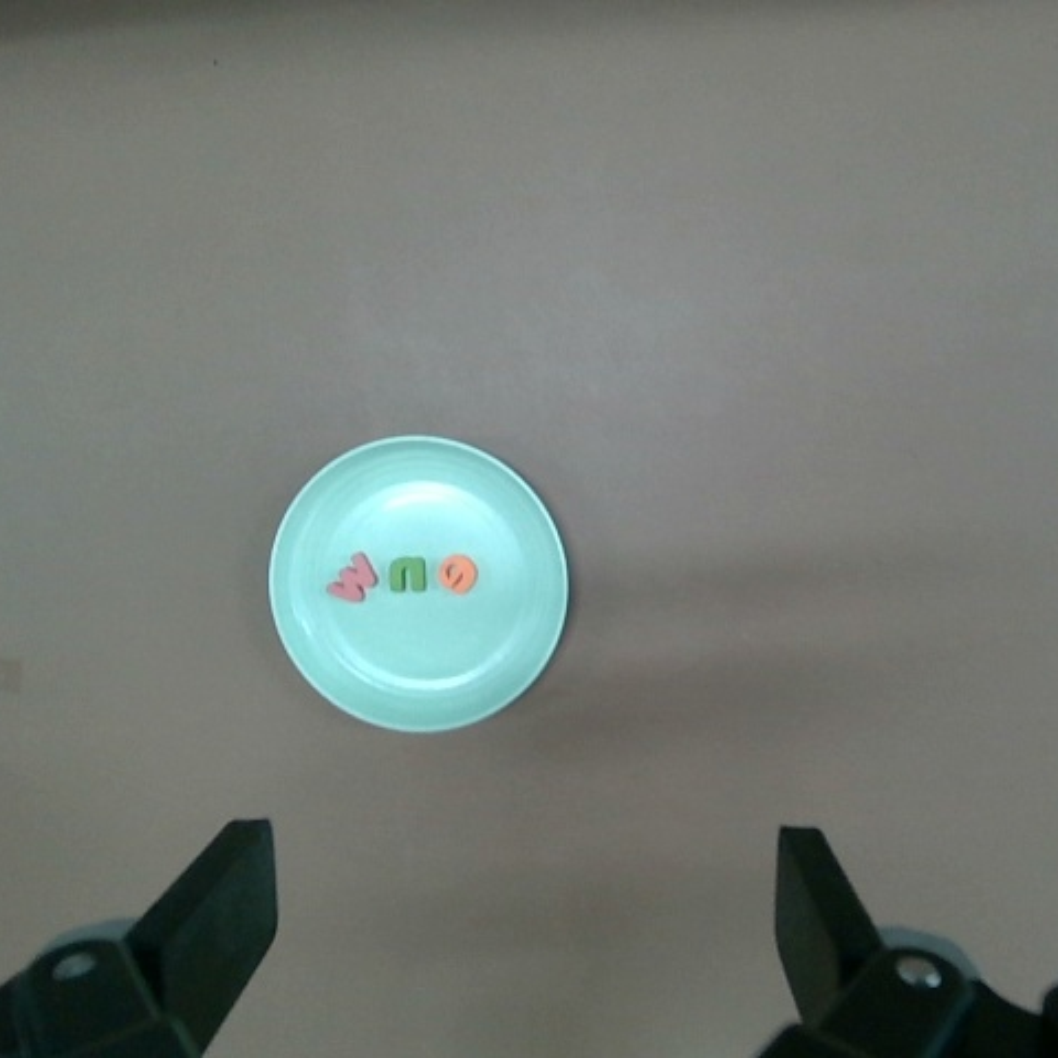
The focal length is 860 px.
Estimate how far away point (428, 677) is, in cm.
58.9
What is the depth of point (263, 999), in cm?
61.9
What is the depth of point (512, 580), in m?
0.584
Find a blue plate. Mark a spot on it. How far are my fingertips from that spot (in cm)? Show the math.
Where the fingertips would meet: at (533, 843), depth: about 16.4 cm
Blue plate: at (419, 578), depth: about 58.4 cm
Ahead = object depth - fingertip depth = 58.4 - 16.4 = 42.0 cm
Right of the fingertips: about -10.5 cm
Down from the fingertips: about -2.8 cm
Total distance = sqrt(ahead^2 + right^2 + down^2) = sqrt(42.0^2 + (-10.5)^2 + (-2.8)^2) = 43.4 cm
